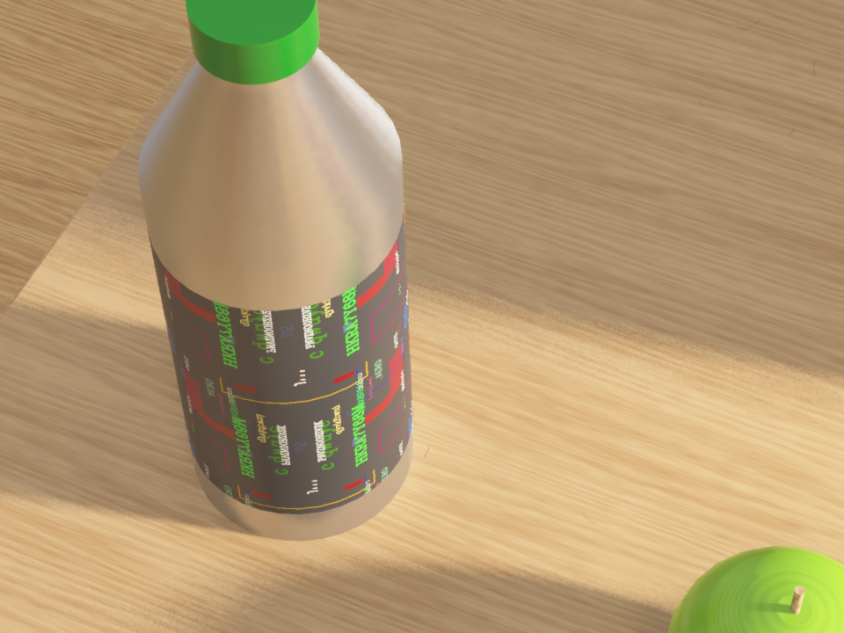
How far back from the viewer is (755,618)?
524mm

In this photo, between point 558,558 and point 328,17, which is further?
point 328,17

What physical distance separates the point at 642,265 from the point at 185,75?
0.175 meters

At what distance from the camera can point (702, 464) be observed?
0.618 meters

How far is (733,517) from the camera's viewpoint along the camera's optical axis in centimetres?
60.7

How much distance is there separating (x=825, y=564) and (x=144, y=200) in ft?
0.651

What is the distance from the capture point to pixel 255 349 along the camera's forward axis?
529 millimetres

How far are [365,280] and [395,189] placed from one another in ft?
0.081

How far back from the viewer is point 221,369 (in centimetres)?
54.2

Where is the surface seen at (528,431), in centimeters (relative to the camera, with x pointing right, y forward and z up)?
(3.2, 62.6, -3.5)

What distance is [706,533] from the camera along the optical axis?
1.981 ft

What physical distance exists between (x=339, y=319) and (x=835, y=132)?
24.2cm

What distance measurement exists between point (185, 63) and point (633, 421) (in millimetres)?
211

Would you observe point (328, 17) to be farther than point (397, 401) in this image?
Yes

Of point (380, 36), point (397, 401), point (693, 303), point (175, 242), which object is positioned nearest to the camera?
point (175, 242)

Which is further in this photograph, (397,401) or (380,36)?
(380,36)

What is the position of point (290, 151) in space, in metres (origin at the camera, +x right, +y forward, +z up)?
(-0.031, 0.490, 0.039)

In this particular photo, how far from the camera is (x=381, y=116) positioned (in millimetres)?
521

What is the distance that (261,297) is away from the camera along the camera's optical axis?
1.679ft

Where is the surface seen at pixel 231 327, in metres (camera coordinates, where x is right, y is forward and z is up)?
(-0.048, 0.524, -0.003)

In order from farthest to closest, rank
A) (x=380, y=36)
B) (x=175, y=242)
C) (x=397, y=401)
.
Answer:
1. (x=380, y=36)
2. (x=397, y=401)
3. (x=175, y=242)

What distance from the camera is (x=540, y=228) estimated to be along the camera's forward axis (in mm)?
674

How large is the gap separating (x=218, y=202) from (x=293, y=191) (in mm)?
18
